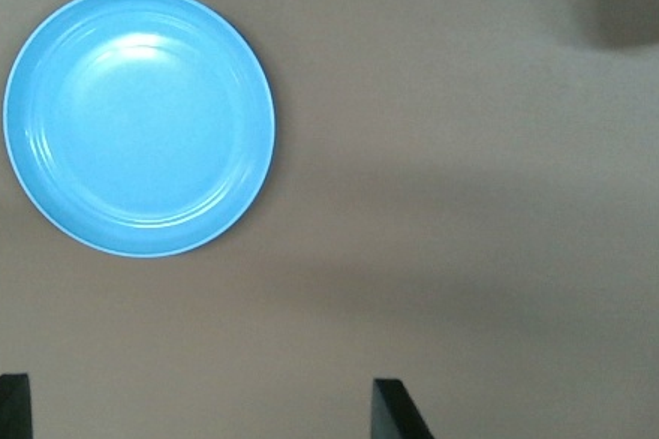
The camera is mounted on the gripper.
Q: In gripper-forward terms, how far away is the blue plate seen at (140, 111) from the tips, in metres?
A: The blue plate seen at (140, 111) is 0.288 m ahead.
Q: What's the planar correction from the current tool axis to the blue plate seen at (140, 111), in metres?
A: The sideways and vertical offset from the gripper's axis to the blue plate seen at (140, 111) is 0.066 m left and 0.079 m up.
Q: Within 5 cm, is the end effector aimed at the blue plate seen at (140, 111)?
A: no
